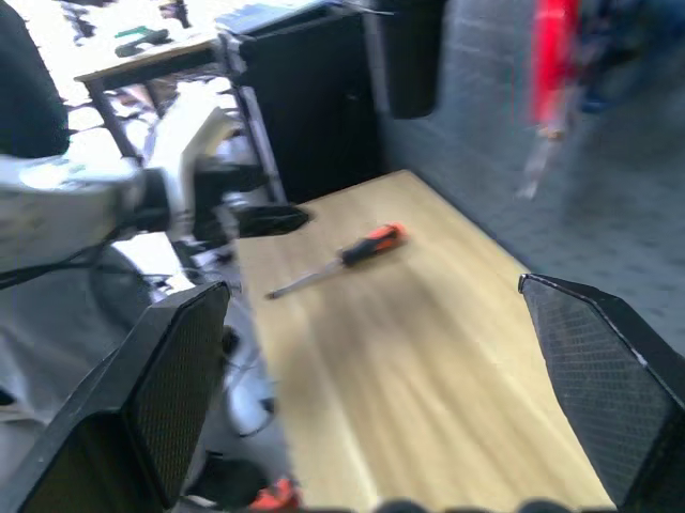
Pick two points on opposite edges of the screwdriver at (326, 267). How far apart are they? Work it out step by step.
Physical size ~ 18.7 cm
Edges: (266, 298), (405, 228)
Size in pixels = sqrt((405 - 266)**2 + (298 - 228)**2) = 156 px
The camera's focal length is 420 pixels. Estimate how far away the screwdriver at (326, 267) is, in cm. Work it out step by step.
Distance = focal length * physical size / size in pixels = 420 * 18.7 / 156 = 50.3 cm
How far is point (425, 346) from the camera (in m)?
0.39
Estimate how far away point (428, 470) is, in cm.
30.4
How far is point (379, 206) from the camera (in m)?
0.58
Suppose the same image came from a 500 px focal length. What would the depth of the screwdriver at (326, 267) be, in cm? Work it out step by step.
Distance = focal length * physical size / size in pixels = 500 * 18.7 / 156 = 59.9 cm
